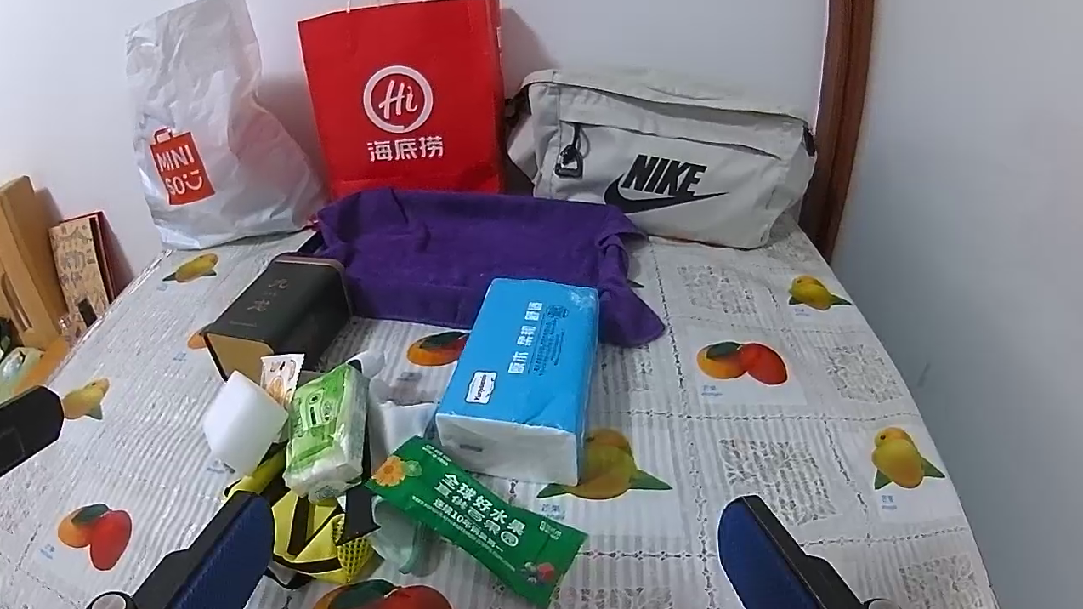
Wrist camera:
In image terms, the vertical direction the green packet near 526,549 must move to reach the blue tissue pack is up.
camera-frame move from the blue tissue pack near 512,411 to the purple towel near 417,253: 3.9 inches left, 5.6 inches up and 10.3 inches forward
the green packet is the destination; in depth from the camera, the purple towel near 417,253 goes closer
